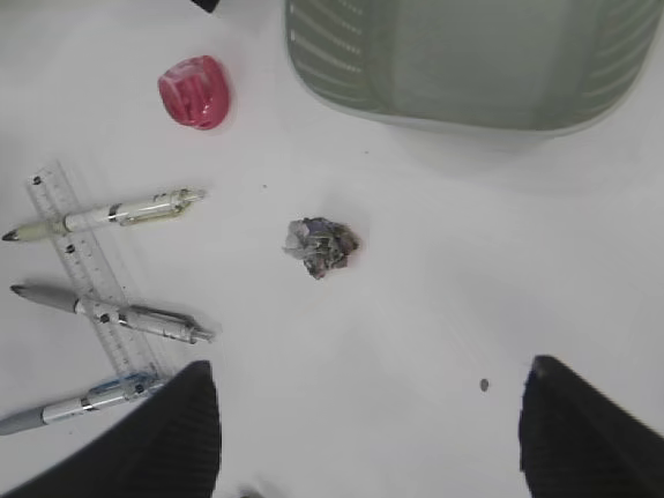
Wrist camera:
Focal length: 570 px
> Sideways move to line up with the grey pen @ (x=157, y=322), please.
12.8 centimetres left.
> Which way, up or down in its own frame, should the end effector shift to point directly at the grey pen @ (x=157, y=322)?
Down.
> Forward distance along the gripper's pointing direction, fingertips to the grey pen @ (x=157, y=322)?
21.4 centimetres.
